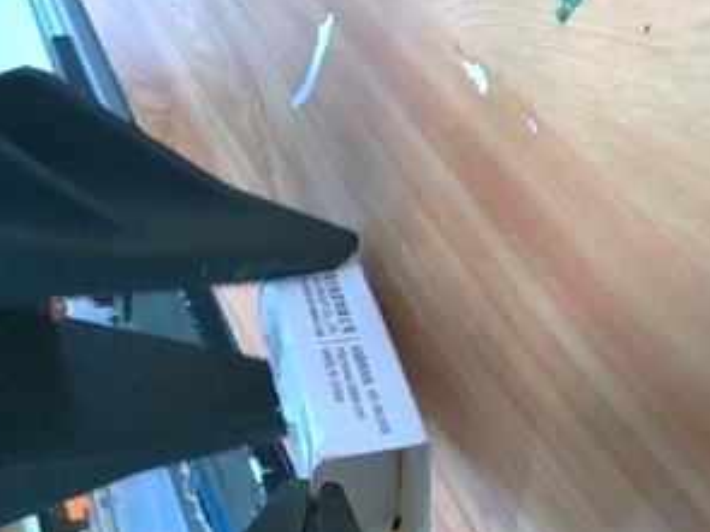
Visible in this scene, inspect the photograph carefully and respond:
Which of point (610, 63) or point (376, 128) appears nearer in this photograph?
point (610, 63)

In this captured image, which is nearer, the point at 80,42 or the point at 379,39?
the point at 379,39

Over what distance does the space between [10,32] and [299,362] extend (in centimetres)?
71.8

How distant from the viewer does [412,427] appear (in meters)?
0.146

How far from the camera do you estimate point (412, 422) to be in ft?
0.484

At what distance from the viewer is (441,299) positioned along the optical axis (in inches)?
6.53

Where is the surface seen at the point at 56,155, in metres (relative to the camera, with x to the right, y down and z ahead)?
(-0.059, -0.022, 0.208)

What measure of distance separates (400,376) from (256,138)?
0.383ft

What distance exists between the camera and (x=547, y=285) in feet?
0.437

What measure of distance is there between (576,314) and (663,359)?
0.018 metres

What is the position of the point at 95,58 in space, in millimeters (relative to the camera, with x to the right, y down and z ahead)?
(-128, -100, 520)

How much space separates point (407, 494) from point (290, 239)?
0.175ft

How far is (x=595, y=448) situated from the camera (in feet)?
0.417

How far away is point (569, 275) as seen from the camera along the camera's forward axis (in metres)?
0.129

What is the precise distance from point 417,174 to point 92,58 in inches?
15.64

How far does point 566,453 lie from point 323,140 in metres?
0.097

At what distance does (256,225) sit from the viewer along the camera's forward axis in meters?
0.184

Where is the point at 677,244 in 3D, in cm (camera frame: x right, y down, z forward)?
(3.3, -0.2, 10.7)

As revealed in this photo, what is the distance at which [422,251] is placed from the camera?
17.0 centimetres

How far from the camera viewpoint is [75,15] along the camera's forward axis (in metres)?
0.579

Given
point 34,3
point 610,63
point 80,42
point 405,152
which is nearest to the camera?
point 610,63

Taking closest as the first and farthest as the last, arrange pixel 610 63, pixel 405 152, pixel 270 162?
1. pixel 610 63
2. pixel 405 152
3. pixel 270 162

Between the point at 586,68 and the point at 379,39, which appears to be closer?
the point at 586,68
